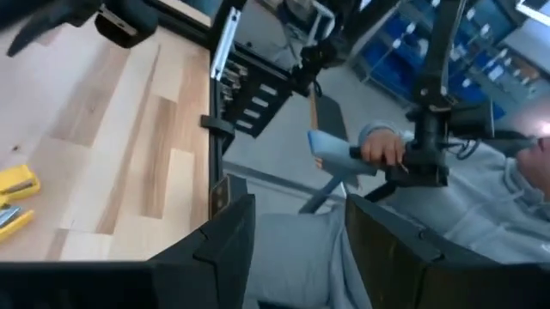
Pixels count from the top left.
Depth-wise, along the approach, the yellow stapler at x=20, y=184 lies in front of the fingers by 113 millimetres.
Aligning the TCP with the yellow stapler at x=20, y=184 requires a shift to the left.
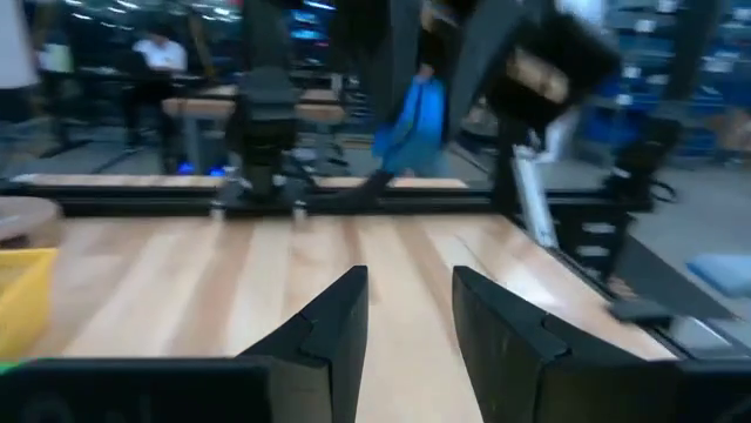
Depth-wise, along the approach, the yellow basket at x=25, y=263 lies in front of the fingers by 161 millimetres.
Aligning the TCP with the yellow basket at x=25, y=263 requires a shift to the left.
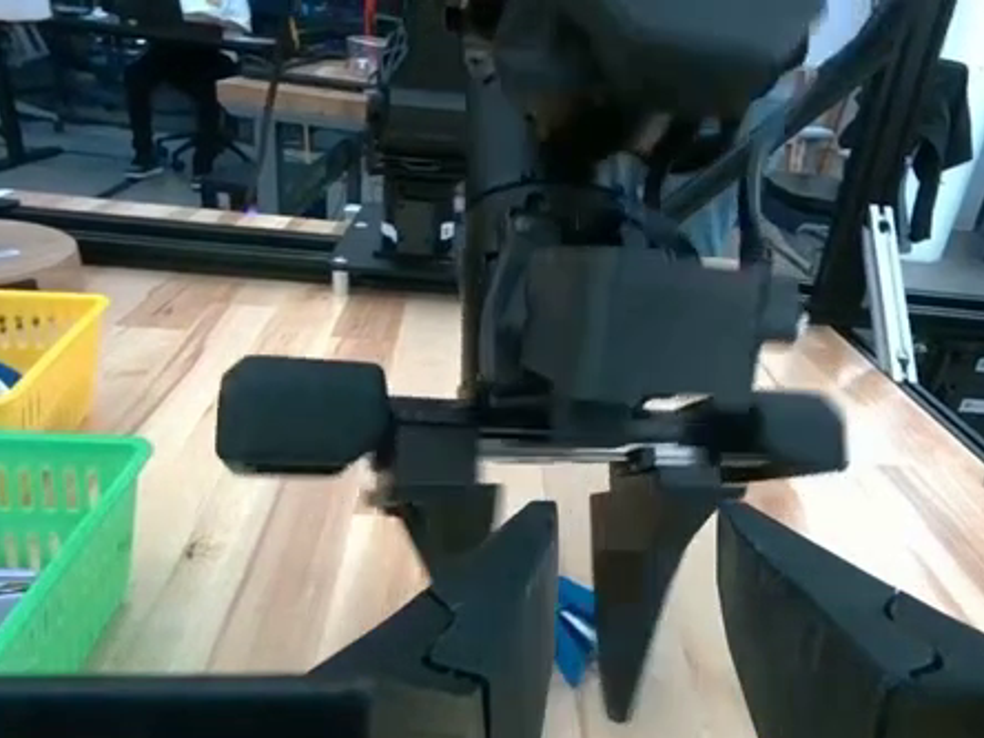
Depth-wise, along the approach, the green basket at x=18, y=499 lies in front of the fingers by 119 millimetres.
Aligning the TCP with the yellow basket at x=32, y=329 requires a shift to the left.
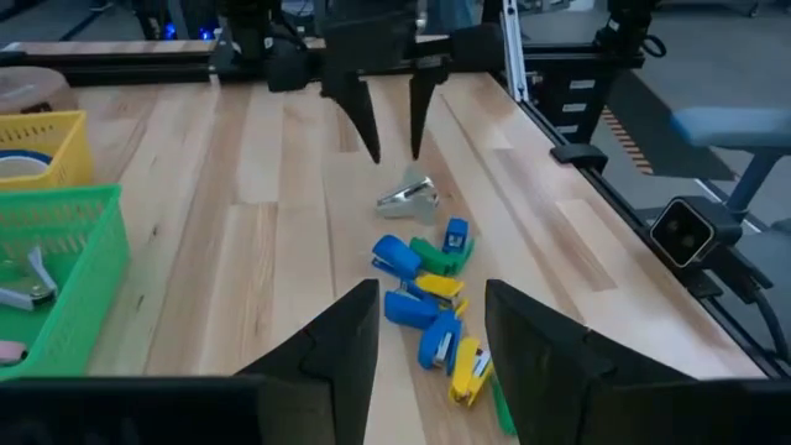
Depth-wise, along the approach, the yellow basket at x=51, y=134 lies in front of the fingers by 284 millimetres.
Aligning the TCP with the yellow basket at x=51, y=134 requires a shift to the left.
